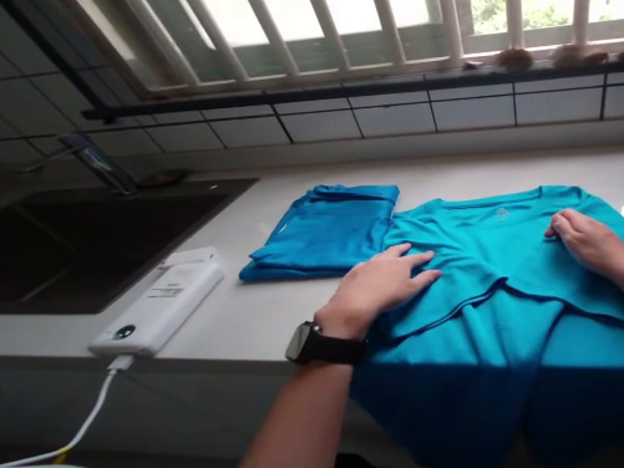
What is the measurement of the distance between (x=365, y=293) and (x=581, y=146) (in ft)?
2.05

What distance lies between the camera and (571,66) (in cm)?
49.5

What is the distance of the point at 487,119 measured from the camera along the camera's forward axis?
633 mm

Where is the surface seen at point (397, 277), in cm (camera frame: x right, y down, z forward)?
(8.4, 5.9, 39.1)

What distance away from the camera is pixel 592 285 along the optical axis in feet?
1.11

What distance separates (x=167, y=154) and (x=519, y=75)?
0.78m

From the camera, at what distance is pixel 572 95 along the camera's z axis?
53.2cm

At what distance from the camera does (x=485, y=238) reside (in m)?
0.47

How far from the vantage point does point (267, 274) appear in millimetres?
545

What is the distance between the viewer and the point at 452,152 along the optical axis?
2.480ft

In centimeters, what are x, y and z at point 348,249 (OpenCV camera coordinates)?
(4.9, 2.7, 53.6)

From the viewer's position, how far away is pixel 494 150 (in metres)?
0.71

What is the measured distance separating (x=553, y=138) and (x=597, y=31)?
24.3 centimetres

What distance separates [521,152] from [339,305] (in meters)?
0.60

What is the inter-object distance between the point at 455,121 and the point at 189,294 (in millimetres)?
539

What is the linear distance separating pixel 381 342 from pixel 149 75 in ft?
2.53

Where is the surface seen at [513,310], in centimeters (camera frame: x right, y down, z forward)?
(19.3, 10.4, 35.7)

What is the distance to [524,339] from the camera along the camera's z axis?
1.070 ft
